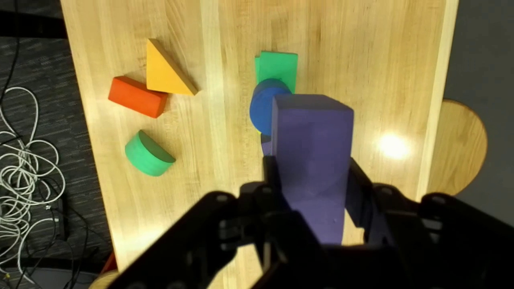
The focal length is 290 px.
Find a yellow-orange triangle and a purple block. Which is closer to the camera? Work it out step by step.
Yellow-orange triangle: at (164, 72), depth ≈ 43.8 cm
Purple block: at (315, 140), depth ≈ 15.1 cm
Comparison: 15.1 < 43.8
Closer: purple block
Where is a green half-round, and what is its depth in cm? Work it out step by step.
Location: (146, 157)
Endpoints: (129, 140), (165, 171)
Span in pixels = sqrt((165 - 129)^2 + (171 - 140)^2) = 48 px
Actual span ≈ 7.6 cm
Depth = focal length * actual span / span in pixels = 290 * 7.6 / 48 = 45.9 cm
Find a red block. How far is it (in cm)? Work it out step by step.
Location: (137, 96)
Endpoints: (132, 109), (143, 83)
Span in pixels = sqrt((143 - 132)^2 + (109 - 83)^2) = 28 px
Actual span ≈ 4.4 cm
Depth = focal length * actual span / span in pixels = 290 * 4.4 / 28 = 45.6 cm
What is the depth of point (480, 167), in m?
0.890
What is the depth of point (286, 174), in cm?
15.4
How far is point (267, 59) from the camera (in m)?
0.288
